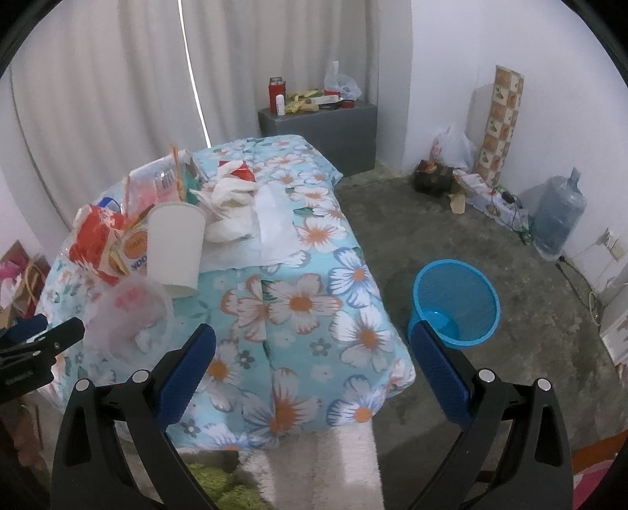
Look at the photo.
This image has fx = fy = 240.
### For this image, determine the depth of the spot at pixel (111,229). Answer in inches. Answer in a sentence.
The spot at pixel (111,229) lies at roughly 12 in from the camera.

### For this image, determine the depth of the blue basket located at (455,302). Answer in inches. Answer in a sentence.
The blue basket located at (455,302) lies at roughly 26 in from the camera.

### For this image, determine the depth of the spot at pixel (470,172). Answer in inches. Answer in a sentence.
The spot at pixel (470,172) lies at roughly 46 in from the camera.

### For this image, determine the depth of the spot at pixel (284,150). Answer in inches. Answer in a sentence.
The spot at pixel (284,150) lies at roughly 19 in from the camera.

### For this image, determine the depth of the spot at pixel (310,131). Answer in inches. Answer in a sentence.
The spot at pixel (310,131) lies at roughly 41 in from the camera.

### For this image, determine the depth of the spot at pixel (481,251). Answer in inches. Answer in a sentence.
The spot at pixel (481,251) lies at roughly 35 in from the camera.

